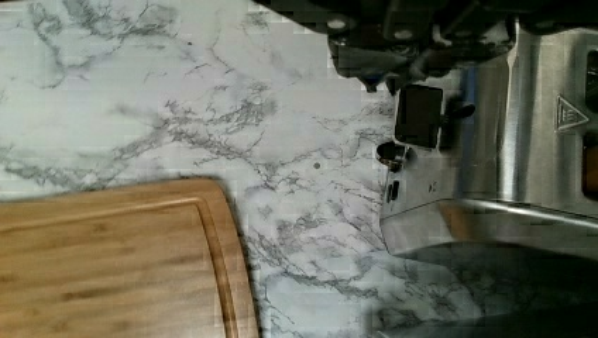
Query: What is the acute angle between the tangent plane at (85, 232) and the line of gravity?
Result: 90°
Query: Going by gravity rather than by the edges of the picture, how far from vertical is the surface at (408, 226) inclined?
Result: 3°
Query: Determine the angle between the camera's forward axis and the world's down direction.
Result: 12°
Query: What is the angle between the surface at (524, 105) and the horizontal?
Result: 17°
